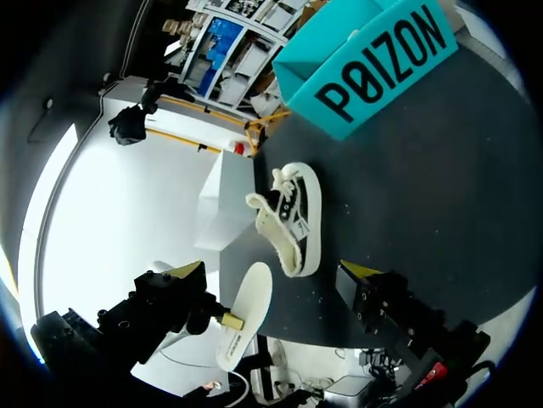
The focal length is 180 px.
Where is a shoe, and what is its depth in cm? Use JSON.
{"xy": [294, 217], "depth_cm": 34.4}
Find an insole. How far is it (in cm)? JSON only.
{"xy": [246, 314], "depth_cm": 28.1}
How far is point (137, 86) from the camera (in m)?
1.559
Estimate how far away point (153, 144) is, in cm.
174.4
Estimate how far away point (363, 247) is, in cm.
26.7
